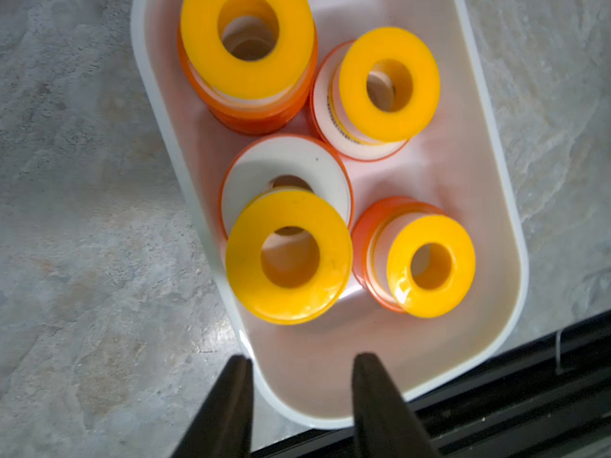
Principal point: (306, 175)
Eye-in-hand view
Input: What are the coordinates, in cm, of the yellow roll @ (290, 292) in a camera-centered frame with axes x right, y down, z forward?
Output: (-0.6, 4.7, 14.5)
